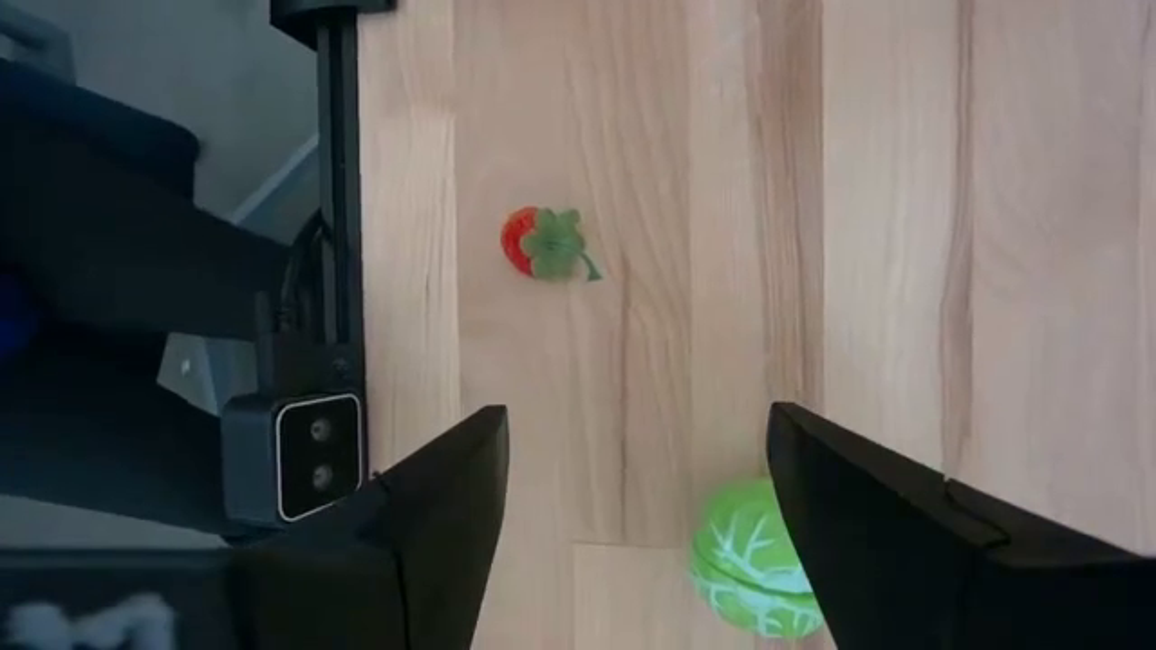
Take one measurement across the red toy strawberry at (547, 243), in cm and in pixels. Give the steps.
True size: about 3.0 cm
Endpoints: (502, 242), (583, 245)
Size in pixels = sqrt((583 - 502)^2 + (245 - 242)^2) = 81 px
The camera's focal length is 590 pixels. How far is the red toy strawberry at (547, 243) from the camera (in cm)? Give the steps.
Depth = focal length * true size / size in pixels = 590 * 3.0 / 81 = 21.9 cm
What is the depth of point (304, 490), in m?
0.21
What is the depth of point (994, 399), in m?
0.20
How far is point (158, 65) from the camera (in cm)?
103.2
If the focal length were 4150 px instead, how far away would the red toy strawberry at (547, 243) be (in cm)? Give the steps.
Depth = focal length * true size / size in pixels = 4150 * 3.0 / 81 = 153.7 cm
